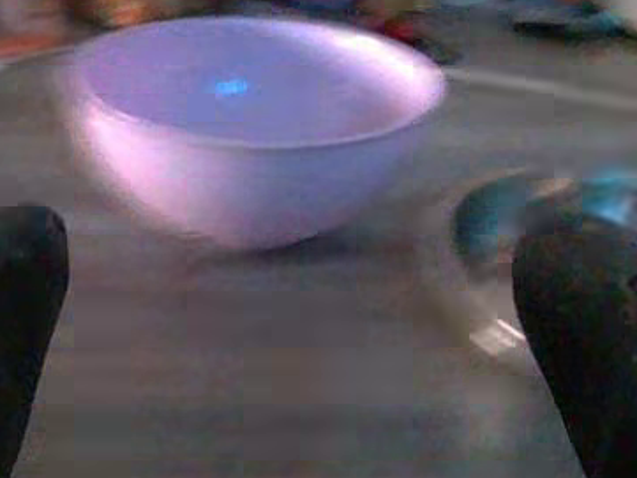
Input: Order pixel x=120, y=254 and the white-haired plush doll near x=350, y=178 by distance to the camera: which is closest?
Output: Not visible
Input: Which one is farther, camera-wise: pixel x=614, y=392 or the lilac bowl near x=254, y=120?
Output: The lilac bowl near x=254, y=120
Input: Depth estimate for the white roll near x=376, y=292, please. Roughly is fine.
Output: No white roll visible
